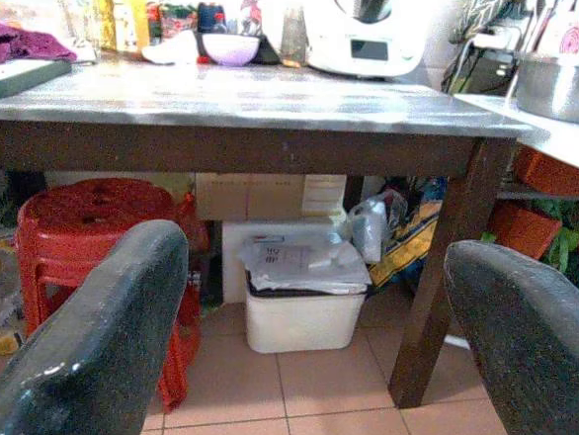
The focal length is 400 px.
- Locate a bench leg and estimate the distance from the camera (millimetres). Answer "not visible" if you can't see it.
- <434, 293>, 783 millimetres
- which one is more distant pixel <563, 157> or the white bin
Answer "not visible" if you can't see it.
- the white bin
